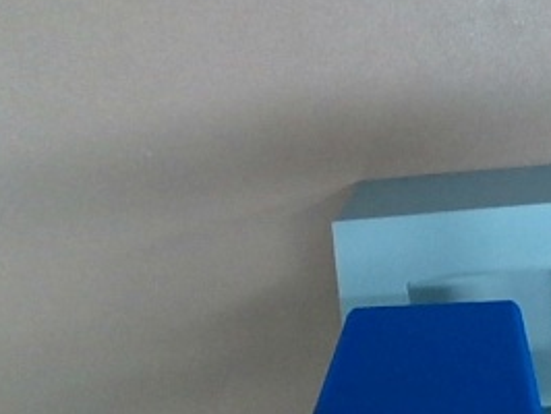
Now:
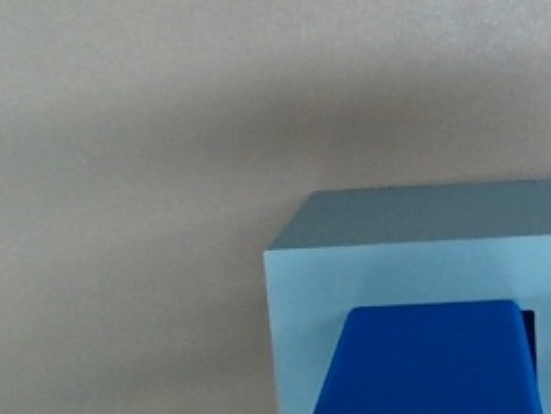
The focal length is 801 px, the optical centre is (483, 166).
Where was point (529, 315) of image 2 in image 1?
out of view
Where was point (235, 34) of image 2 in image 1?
[287, 37]
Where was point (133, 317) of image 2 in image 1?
[192, 301]
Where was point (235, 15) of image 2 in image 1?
[287, 20]
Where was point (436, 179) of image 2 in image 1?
[471, 167]
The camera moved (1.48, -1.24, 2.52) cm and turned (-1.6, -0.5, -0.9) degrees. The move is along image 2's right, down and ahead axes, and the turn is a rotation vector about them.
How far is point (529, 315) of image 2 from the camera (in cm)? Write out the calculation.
In image 1: out of view, so can't triangulate
Estimated depth ≈ 20.4 cm
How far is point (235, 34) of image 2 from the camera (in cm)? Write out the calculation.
In image 1: (287, 37)
Lens distortion: small
With the camera's turn undone = (287, 37) rotated by (1.6, 0.5, 0.9) degrees = (296, 11)
Parallax in x = 296 - 235 = 61 px
Pixels from centre = 296 - 483 = -187 px
Depth = (focal length · move right - pixels from centre · move ahead) / parallax = (801 · 1.48 - (-187) · 2.52) / 61 = (1185.48 - (-471.24)) / 61 = 1656.72 / 61 = 27.2 cm
